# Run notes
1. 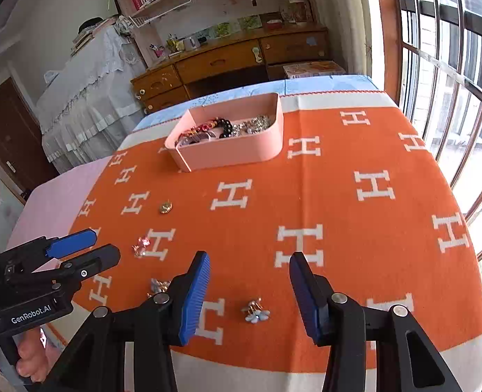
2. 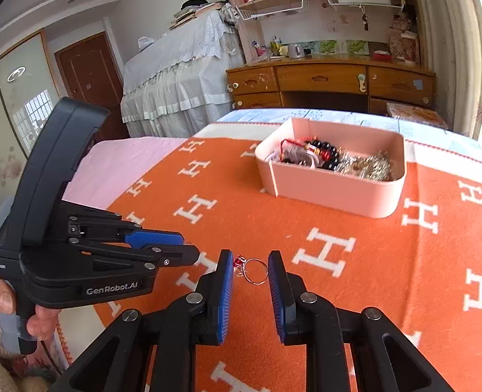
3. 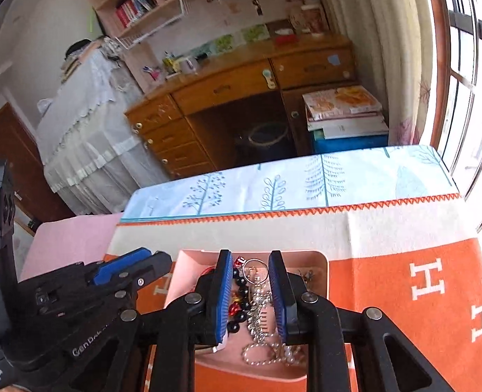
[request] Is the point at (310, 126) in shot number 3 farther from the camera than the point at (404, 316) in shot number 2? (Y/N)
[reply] Y
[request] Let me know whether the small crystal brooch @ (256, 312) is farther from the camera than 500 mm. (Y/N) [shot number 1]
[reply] N
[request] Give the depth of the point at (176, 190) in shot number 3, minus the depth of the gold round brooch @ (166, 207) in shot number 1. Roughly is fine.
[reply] 176 mm
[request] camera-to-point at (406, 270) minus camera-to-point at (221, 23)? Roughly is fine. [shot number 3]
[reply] -1093 mm
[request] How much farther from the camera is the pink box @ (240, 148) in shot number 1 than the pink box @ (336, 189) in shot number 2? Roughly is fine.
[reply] 101 mm
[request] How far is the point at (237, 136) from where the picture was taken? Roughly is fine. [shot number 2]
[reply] 524 mm
